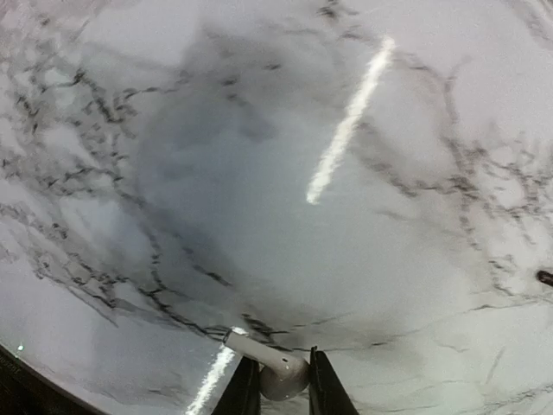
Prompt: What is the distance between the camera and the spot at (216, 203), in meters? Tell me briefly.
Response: The spot at (216, 203) lies at roughly 0.092m from the camera.

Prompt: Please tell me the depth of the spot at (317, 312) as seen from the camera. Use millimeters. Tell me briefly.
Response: Seen from the camera, the spot at (317, 312) lies at a depth of 103mm.

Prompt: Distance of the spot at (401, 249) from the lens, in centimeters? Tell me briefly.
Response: Looking through the camera, the spot at (401, 249) is about 9.8cm away.

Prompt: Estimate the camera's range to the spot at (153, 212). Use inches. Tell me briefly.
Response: The camera sees the spot at (153, 212) at a depth of 3.6in.

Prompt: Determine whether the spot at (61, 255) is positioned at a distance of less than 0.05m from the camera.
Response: no

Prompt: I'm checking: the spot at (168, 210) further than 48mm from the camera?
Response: yes

